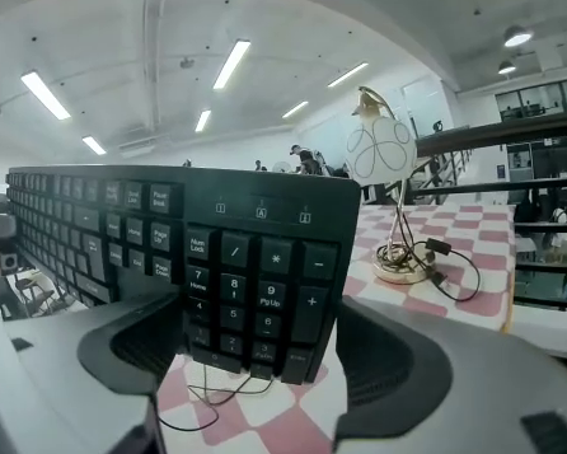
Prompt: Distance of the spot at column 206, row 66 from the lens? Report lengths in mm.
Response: 2972

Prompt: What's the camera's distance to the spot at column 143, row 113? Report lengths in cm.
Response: 353.2

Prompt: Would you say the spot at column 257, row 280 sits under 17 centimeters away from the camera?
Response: Yes

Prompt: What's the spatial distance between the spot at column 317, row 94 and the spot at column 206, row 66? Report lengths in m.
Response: 3.839

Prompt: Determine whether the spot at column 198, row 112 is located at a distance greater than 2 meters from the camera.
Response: Yes

